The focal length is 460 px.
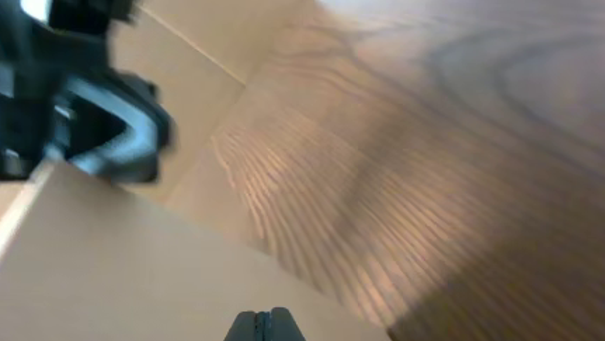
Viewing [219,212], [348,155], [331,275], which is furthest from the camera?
[219,212]

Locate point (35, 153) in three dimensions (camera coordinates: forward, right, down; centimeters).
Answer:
(23.8, -14.6, -0.9)

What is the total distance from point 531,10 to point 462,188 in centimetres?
15.5

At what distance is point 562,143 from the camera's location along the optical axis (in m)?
0.282

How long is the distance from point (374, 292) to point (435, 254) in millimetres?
55

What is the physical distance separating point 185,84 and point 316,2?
0.290m

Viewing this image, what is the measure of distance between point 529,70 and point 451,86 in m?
0.069

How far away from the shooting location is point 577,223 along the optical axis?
249 millimetres

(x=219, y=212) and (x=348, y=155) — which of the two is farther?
(x=219, y=212)

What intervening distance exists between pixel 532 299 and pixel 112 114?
0.766ft

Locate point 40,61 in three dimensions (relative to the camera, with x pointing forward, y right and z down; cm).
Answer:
(23.4, -14.1, -5.9)

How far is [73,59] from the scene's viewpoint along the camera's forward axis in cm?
24.6

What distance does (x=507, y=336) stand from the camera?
0.246 m

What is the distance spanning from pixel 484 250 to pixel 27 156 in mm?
270

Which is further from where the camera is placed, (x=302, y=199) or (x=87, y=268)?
(x=302, y=199)

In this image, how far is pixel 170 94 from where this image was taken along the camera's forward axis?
868 millimetres

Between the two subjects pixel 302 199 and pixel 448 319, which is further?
pixel 302 199

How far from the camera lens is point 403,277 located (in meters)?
0.323

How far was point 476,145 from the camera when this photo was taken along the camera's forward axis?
335mm

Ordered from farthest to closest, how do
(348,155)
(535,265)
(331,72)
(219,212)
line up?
(219,212) → (331,72) → (348,155) → (535,265)

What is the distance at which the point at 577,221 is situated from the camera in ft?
0.821

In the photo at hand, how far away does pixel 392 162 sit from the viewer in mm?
400

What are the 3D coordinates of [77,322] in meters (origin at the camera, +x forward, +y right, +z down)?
(0.129, -0.067, 0.045)
